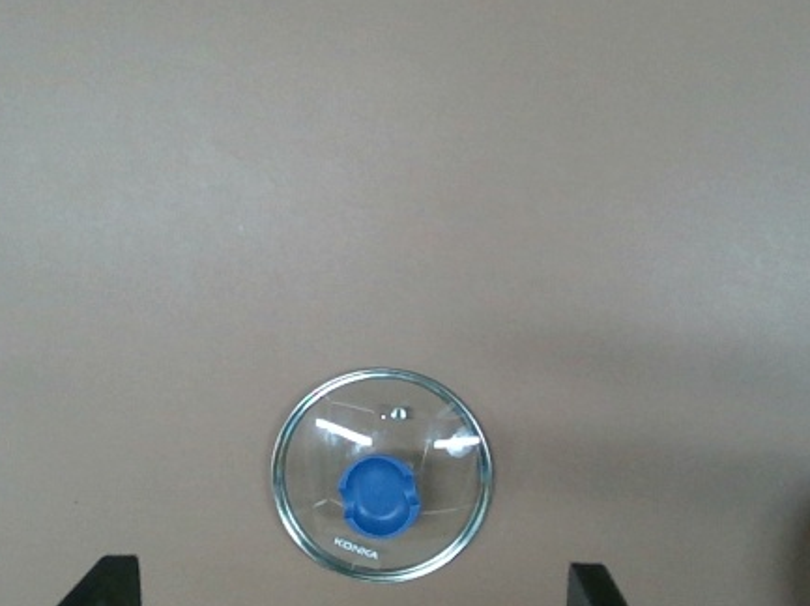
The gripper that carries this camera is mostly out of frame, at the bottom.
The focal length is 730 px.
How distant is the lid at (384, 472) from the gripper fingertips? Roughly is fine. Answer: 362 millimeters
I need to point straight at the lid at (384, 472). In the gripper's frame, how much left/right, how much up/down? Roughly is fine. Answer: 2 millimeters to the left, then 72 millimeters down
